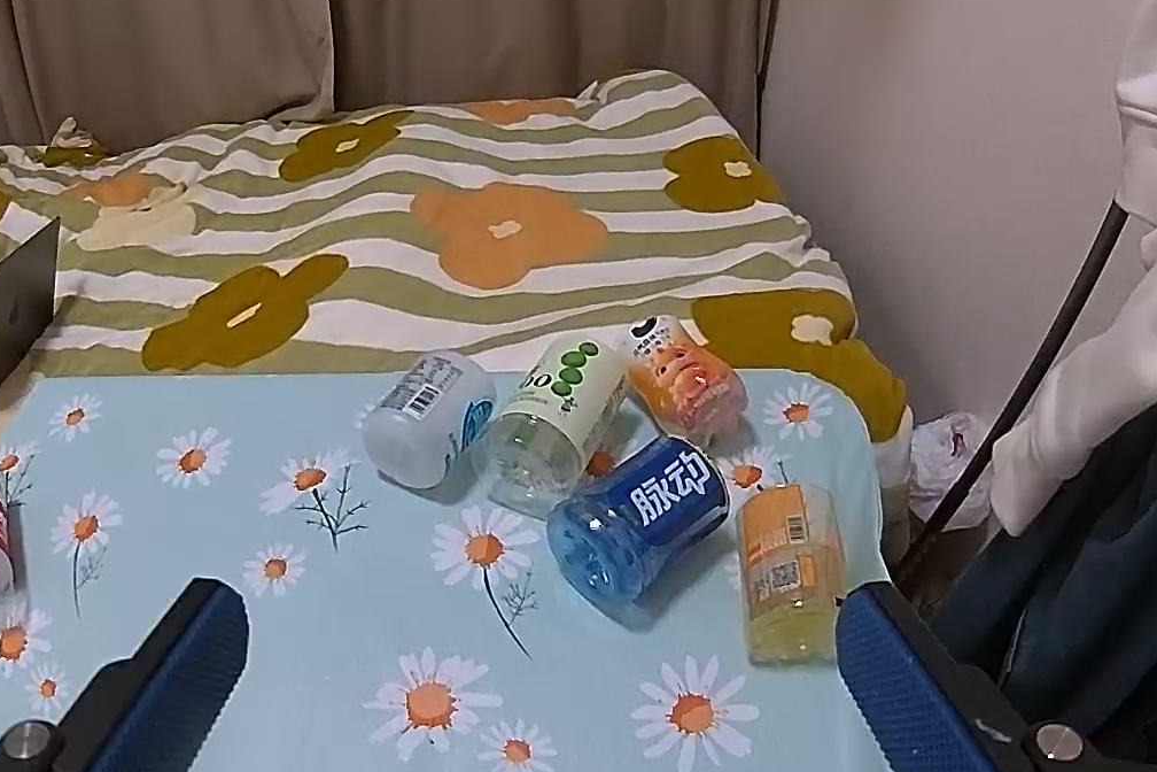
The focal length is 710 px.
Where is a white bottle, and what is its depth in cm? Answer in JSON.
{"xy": [429, 415], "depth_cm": 41.7}
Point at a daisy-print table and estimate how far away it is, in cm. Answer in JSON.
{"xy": [350, 640], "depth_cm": 36.4}
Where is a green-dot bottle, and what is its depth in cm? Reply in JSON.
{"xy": [556, 422], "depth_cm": 40.5}
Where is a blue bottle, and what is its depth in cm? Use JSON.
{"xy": [637, 531], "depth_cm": 34.8}
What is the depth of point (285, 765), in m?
0.306
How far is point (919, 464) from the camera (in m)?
0.785
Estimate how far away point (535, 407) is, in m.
0.411
